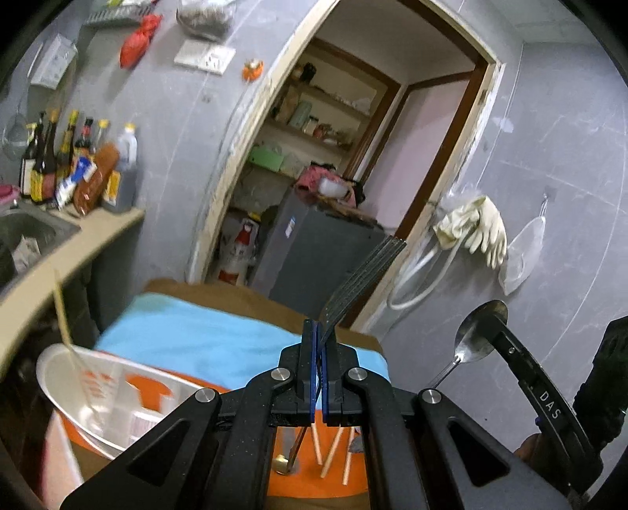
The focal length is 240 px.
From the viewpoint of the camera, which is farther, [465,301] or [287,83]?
[287,83]

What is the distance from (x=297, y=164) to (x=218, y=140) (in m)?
1.420

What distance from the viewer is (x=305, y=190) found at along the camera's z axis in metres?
1.589

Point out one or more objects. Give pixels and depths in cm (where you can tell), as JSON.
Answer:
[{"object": "metal fork", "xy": [362, 281]}, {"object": "orange cloth", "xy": [309, 474]}, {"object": "white plastic cup", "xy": [117, 388]}, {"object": "light blue cloth", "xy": [196, 334], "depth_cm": 33.8}, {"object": "brown tabletop", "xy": [251, 300], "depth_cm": 48.4}, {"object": "steel spoon", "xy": [474, 337], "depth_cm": 16.1}]

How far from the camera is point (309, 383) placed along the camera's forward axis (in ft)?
0.246

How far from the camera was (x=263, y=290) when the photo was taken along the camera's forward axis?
1388mm

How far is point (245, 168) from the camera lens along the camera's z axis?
69.95 inches

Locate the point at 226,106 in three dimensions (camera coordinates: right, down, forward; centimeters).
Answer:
(-25.0, -44.4, 53.5)

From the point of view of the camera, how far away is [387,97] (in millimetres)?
1644

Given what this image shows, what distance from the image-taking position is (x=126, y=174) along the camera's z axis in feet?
1.566

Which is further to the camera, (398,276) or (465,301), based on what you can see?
(398,276)

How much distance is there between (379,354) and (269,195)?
67.33 inches

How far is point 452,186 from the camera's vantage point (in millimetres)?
797

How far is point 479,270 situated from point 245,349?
2.551 feet

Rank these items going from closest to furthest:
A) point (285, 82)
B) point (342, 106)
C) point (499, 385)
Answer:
point (499, 385) → point (285, 82) → point (342, 106)

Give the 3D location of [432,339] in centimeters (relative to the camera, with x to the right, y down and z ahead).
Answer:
(44.5, 28.3, 81.1)

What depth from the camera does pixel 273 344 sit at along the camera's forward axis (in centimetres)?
40.5

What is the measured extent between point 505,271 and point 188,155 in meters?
0.995
